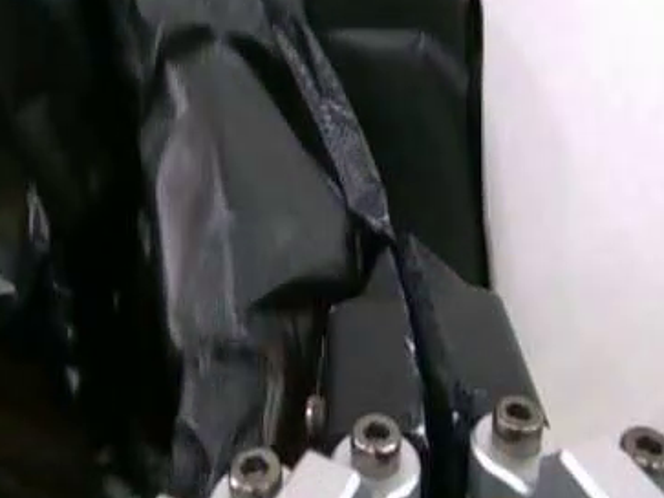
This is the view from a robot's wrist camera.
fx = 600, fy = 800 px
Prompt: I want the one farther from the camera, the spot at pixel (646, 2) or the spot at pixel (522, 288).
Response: The spot at pixel (522, 288) is deeper.

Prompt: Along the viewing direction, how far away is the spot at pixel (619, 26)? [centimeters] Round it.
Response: 33 centimeters.

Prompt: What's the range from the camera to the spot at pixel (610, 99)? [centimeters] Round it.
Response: Its depth is about 34 centimeters.

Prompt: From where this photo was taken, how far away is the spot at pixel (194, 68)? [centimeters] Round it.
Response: About 14 centimeters from the camera.

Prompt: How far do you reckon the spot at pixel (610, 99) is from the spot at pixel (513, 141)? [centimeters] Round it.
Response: roughly 6 centimeters

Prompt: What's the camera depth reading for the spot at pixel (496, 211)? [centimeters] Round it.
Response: It's 37 centimeters away.

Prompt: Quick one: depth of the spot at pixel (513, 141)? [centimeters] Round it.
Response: Depth: 36 centimeters.

